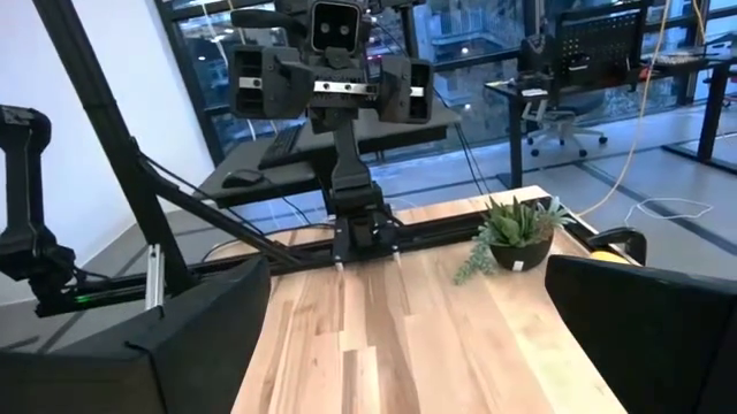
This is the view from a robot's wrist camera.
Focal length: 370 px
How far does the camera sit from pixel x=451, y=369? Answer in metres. approximately 0.439 metres
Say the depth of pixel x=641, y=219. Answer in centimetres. approximately 216.7 centimetres
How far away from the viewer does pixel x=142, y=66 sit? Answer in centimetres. approximately 297.9 centimetres
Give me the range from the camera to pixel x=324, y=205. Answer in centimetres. approximately 106.0 centimetres
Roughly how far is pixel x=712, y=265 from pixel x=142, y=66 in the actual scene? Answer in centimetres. approximately 394.3 centimetres
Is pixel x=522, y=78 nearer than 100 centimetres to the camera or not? no
